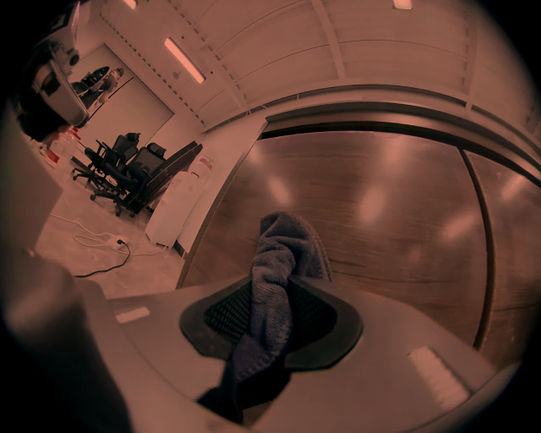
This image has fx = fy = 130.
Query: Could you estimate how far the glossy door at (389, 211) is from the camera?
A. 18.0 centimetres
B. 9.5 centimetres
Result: B
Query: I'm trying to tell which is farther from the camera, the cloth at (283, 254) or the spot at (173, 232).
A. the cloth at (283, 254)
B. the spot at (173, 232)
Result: B
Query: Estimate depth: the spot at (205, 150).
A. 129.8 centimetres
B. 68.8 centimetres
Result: A
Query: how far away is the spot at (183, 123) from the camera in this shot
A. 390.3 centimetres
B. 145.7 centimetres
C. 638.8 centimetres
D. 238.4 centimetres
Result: D
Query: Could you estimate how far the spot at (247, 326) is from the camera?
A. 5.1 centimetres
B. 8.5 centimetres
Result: B
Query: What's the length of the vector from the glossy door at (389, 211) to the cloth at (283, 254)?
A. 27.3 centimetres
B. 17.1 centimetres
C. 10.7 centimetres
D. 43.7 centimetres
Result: C
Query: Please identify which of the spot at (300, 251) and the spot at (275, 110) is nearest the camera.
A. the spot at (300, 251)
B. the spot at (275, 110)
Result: A
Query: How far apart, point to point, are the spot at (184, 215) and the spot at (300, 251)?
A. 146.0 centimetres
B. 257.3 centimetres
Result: A
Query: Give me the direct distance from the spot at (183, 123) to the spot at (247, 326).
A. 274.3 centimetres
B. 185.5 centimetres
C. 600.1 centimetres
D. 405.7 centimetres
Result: D
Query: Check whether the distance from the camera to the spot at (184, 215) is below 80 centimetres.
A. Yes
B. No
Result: B
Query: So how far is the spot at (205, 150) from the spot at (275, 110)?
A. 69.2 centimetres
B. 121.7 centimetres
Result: B
